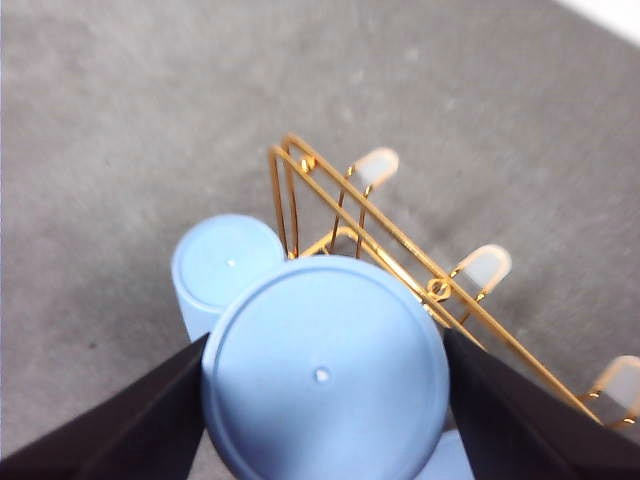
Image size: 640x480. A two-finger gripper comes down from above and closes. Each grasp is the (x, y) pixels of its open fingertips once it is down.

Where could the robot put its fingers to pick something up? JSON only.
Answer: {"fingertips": [[368, 242], [385, 209]]}

